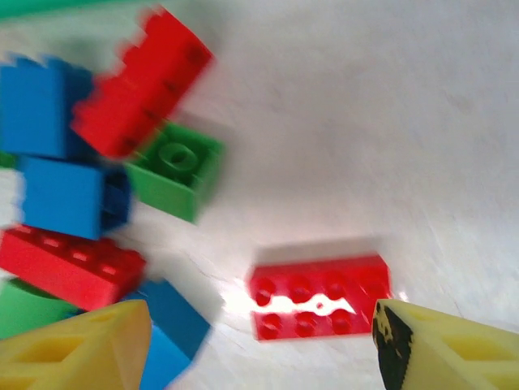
From the camera's view, to catch the green lego at (173, 174) before it topples sideways into the blue brick at (79, 199), put the support on its left or right side?
left

Does a rightward nudge carry the green lego at (173, 174) toward the centre or away from the centre of the image?
toward the centre

